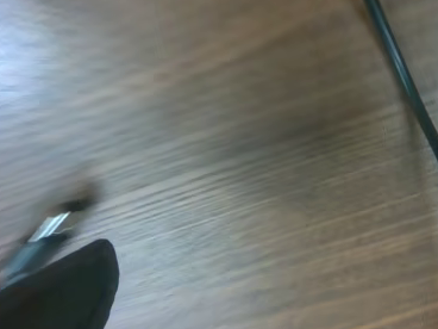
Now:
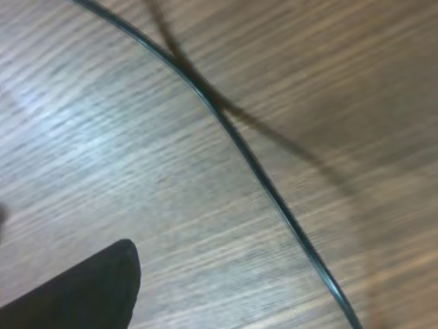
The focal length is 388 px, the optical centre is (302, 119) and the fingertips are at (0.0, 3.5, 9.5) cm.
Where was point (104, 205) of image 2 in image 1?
[245, 192]
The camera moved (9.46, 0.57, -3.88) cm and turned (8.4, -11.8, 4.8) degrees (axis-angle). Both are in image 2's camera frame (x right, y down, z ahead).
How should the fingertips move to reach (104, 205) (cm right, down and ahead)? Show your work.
Match in image 1: (245, 192)
Lens distortion: small
Without the rotation = (245, 192) rotated by (-8.4, 11.8, -4.8) degrees = (334, 254)
Parallax in x = 334 − 104 = 230 px
Pixels from centre = 334 − 302 = 32 px
Depth = (focal length × move right − pixels from centre × move ahead) / parallax = (388 × 9.46 − 32 × (-3.88)) / 230 = (3670.48 − (-124.16)) / 230 = 3794.64 / 230 = 16.5 cm
Right of the camera = (x − centre x) × depth / focal length = (104 − 302) × 16.5 / 388 = -8.4 cm
Down from the camera = (y − centre y) × depth / focal length = (205 − 119) × 16.5 / 388 = 3.7 cm
Offset = (right, down, depth) − fingertips = (-8.4, 3.7, 16.5) − (0.0, 3.5, 9.5) = (-8.4, 0.2, 7.0) cm
If I closed now, would that point be between the fingertips? no
